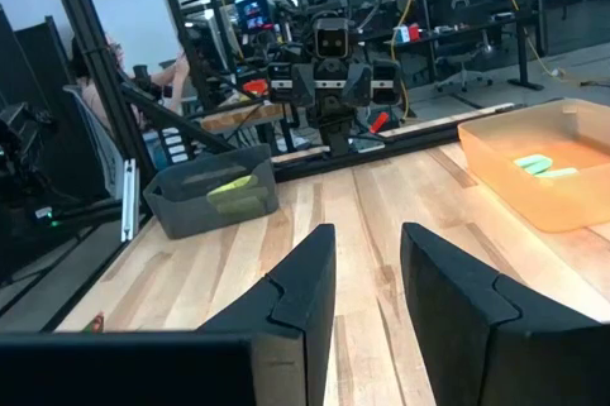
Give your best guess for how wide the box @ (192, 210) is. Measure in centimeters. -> 18.2 cm.
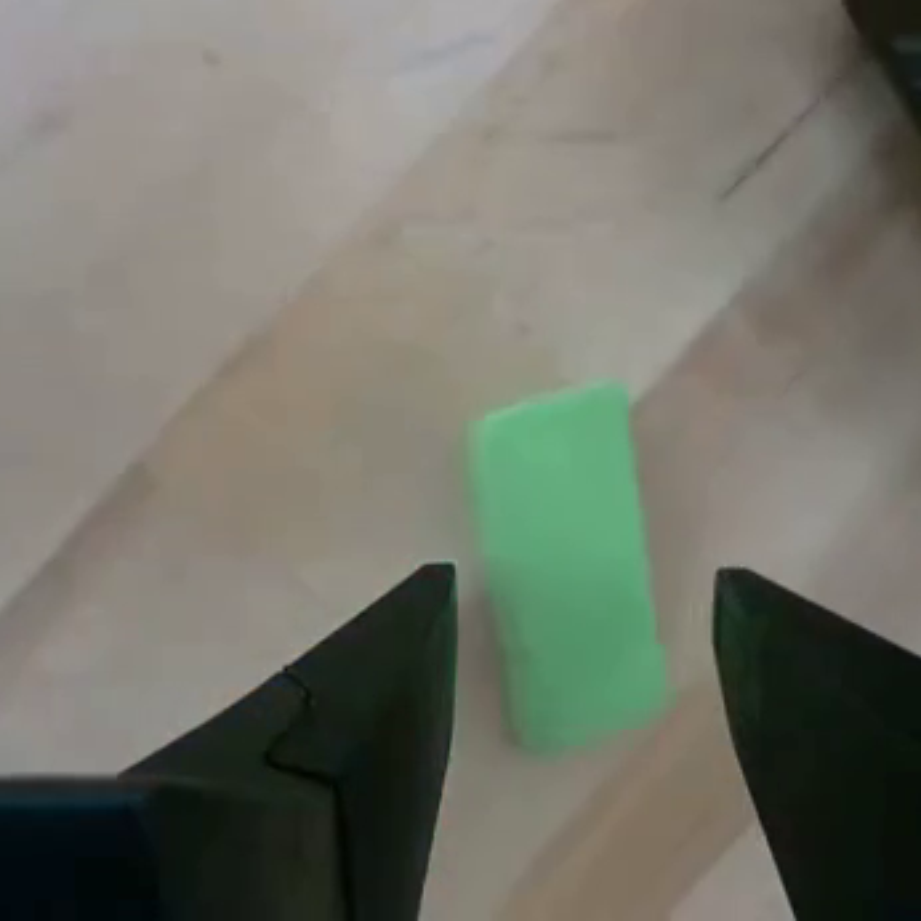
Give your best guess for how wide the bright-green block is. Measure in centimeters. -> 2.3 cm.
